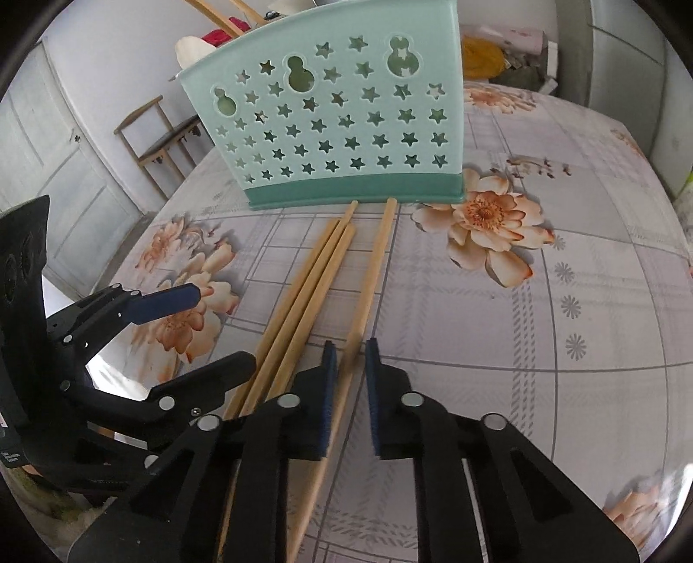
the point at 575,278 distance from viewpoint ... 0.12 m.
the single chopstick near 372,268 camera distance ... 0.16 m.
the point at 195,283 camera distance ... 0.19 m.
